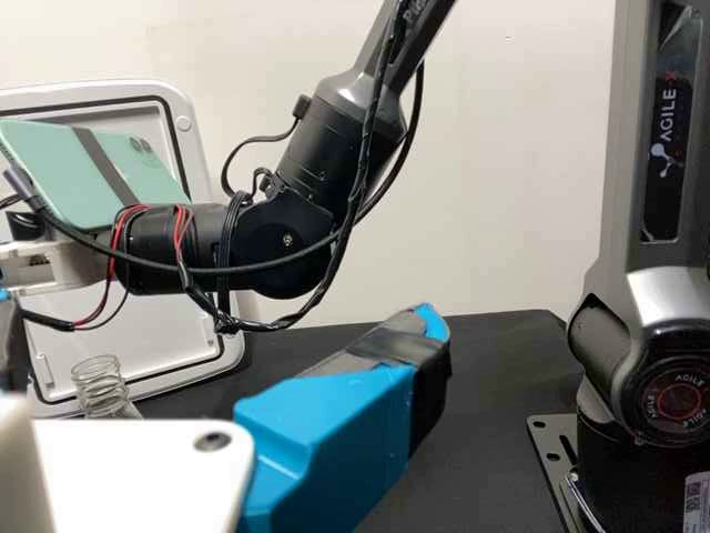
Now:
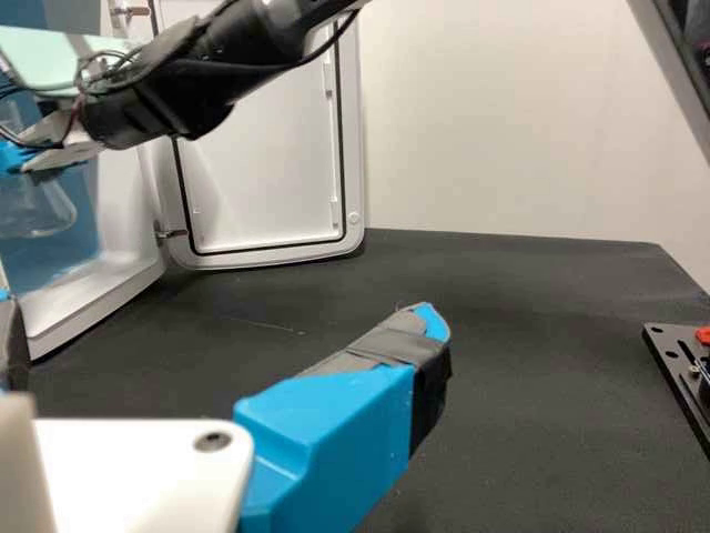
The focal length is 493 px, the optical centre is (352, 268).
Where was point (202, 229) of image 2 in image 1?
[50, 374]
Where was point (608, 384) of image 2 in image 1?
[489, 509]
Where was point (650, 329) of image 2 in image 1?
[533, 424]
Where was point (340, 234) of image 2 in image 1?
[217, 351]
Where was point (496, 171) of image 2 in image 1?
[378, 258]
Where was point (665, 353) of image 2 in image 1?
[546, 456]
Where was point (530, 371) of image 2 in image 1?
[408, 505]
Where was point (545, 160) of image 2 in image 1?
[422, 241]
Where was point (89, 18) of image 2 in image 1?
out of view
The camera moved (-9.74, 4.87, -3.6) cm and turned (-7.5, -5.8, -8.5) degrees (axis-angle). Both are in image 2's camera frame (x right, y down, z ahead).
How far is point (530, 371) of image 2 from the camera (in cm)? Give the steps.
Same point in image 1: (408, 505)
Lens distortion: small
With the camera's turn undone = (408, 505) rotated by (7.5, 5.8, 8.5) degrees = (425, 441)
Disparity in x = 425 - 530 = -105 px
Pixels from centre = 425 - 352 = 73 px
Depth = (focal length * move right - pixels from centre * move ahead) / disparity = (493 * (-9.74) - 73 * (-3.6)) / (-105) = (-4801.82 - (-262.8)) / (-105) = -4539.02 / (-105) = 43.2 cm
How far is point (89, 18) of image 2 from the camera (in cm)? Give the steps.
Same point in image 1: out of view, so can't triangulate
Depth: about 56.4 cm
